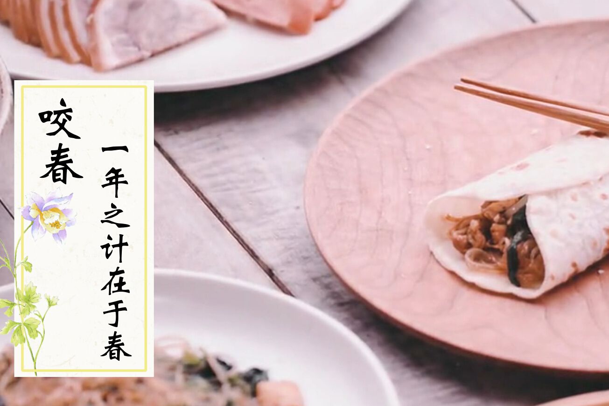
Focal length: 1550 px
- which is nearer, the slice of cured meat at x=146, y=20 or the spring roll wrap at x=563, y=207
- The spring roll wrap.
